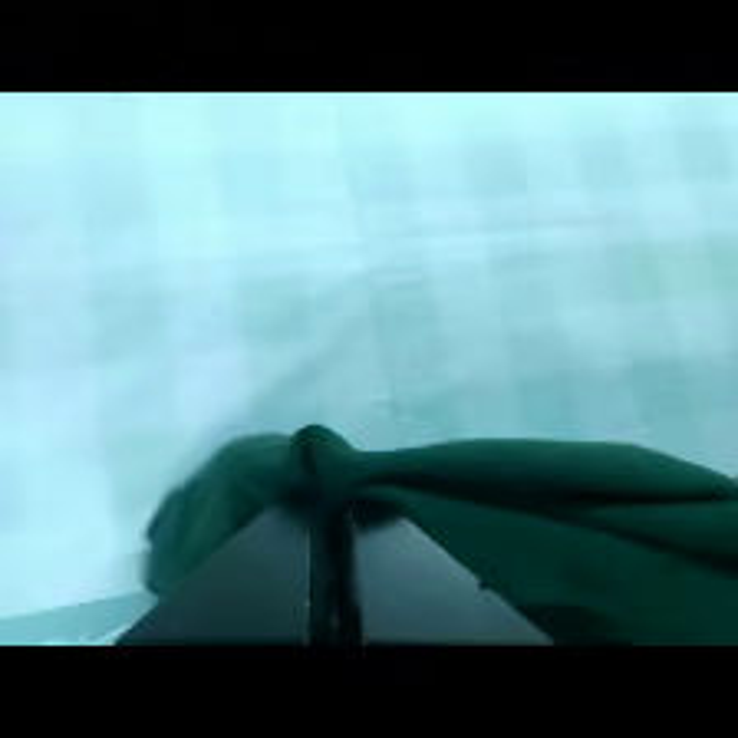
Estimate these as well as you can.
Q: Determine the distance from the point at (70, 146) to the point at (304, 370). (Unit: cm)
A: 18 centimeters
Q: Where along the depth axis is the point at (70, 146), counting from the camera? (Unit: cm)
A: 44 centimeters
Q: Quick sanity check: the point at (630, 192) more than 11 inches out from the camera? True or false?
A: true
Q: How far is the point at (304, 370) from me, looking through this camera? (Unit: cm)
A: 44 centimeters
